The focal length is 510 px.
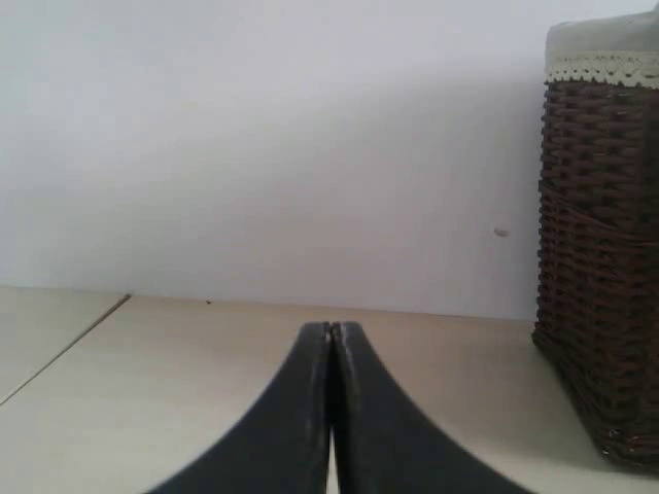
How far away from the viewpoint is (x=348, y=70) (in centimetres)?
59.1

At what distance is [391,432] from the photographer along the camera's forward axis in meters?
0.07

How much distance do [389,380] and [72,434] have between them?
472 mm

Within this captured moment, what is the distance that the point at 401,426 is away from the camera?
74mm

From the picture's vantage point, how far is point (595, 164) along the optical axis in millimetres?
416

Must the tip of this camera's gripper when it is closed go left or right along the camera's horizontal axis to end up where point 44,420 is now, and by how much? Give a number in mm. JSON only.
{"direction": "left", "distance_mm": 266}

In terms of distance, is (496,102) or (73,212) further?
(73,212)

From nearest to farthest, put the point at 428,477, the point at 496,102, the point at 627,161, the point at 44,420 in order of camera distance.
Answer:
the point at 428,477 < the point at 627,161 < the point at 44,420 < the point at 496,102

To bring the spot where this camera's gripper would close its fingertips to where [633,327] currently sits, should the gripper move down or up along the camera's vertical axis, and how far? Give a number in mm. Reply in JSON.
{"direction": "down", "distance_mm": 47}

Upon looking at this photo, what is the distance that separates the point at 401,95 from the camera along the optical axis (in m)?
0.59

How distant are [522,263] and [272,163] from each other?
338 mm

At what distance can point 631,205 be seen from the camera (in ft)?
1.22

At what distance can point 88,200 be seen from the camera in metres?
0.70

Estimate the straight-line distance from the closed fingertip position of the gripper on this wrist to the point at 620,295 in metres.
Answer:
0.36

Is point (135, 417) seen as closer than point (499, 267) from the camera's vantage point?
Yes

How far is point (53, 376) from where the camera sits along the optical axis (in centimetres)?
54.9

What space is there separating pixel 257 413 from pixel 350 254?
23.17 inches

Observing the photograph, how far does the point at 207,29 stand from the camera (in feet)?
1.97

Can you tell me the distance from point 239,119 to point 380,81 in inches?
7.04

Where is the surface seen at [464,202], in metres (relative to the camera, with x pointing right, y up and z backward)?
(0.168, 0.027, -0.620)

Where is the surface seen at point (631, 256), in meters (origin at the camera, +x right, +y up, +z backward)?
(0.225, -0.024, -0.379)

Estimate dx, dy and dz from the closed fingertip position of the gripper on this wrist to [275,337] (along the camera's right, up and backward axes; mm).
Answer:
(-66, -108, -507)

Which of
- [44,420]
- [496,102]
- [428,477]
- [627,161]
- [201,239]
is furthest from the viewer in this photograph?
[201,239]

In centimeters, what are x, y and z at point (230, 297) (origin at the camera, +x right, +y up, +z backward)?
(-13.7, -10.4, -71.3)

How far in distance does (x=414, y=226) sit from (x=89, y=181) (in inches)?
17.21

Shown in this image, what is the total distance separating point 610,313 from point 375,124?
32.2 centimetres
